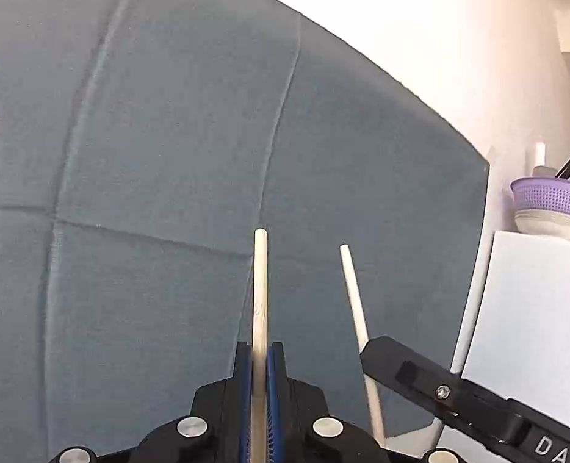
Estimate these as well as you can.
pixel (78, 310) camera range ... 29.3 cm
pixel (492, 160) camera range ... 79.5 cm
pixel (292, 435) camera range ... 7.6 cm
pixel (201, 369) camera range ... 37.6 cm
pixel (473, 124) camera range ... 71.8 cm
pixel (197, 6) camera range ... 33.4 cm
